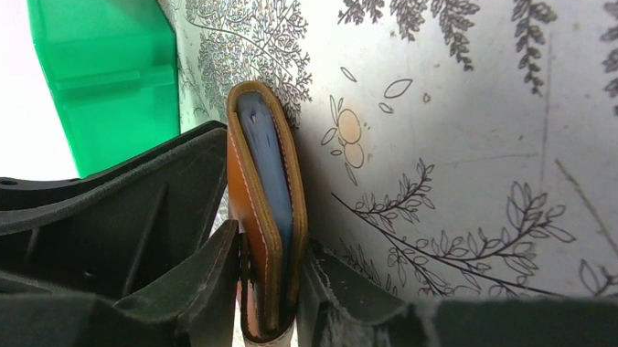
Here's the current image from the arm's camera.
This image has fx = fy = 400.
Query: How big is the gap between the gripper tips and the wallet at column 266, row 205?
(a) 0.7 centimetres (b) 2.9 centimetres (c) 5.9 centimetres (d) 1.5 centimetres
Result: b
